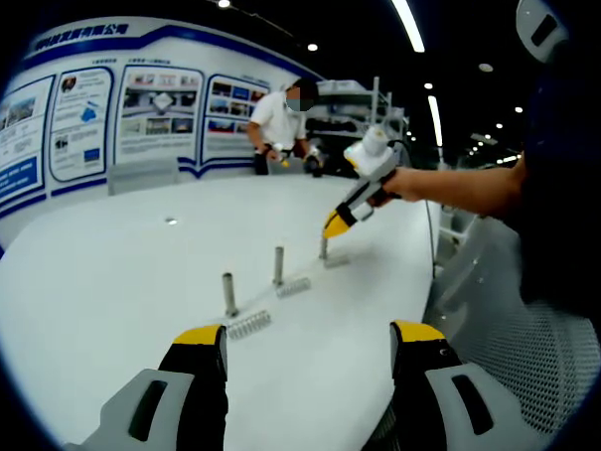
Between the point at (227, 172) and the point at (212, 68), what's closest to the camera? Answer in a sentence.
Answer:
For the point at (227, 172) versus the point at (212, 68), closer to the camera is the point at (212, 68).
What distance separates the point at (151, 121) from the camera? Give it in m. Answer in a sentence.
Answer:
The point at (151, 121) has a depth from the camera of 1.53 metres.
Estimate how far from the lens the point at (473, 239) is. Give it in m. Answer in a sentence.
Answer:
The camera is separated from the point at (473, 239) by 0.27 metres.
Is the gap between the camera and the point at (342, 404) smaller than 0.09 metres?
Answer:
Nope
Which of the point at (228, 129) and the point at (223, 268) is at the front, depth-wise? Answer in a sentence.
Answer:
The point at (228, 129) and the point at (223, 268) differ in depth, and the closer of them is the point at (223, 268).
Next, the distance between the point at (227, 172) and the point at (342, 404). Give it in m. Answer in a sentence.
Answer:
The 3D distance between the point at (227, 172) and the point at (342, 404) comes to 2.68 metres.
